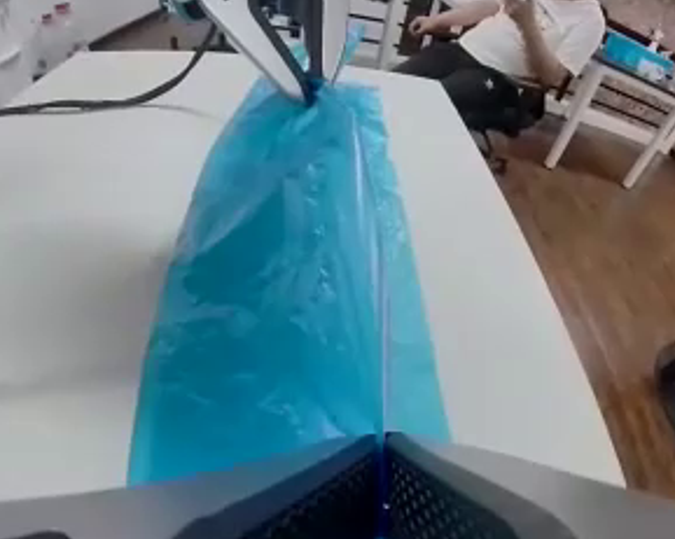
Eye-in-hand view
Which of these two is further from the camera: the spot at pixel 498,437, the spot at pixel 568,239?
spot at pixel 568,239
Depth reading at the spot at pixel 199,339? Answer in centimeters. Digits only.
18.8
How far is the spot at pixel 136,194 beyond the spot at pixel 290,61 as seen from the camera? Answer in centimeters. Digits only.
5.9
Determine whether the spot at pixel 409,404 is located at a distance greater than 33 centimetres from the camera. True or false?
false
Give me the range from the camera to the spot at pixel 447,388. Answer in centimeters. Digits only.
19.2
